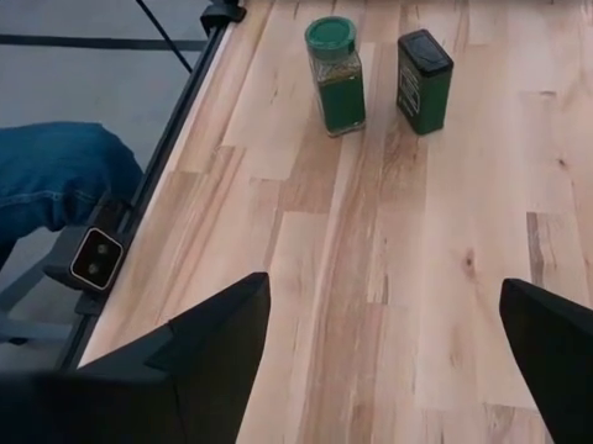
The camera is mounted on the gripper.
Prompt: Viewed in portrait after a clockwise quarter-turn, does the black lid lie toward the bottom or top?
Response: bottom

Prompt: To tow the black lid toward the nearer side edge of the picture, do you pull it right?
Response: yes

